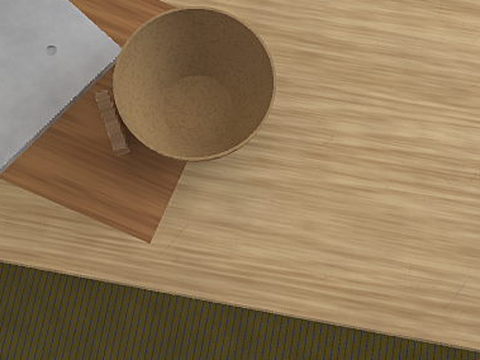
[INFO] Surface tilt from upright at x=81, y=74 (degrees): 90
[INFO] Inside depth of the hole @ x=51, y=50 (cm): 0.4
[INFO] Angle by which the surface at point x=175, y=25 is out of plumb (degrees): 18
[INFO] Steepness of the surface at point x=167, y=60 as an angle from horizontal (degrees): 55
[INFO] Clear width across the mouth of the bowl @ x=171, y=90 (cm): 12.2
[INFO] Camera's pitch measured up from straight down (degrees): 13
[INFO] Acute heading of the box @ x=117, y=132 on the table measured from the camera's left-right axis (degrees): 69
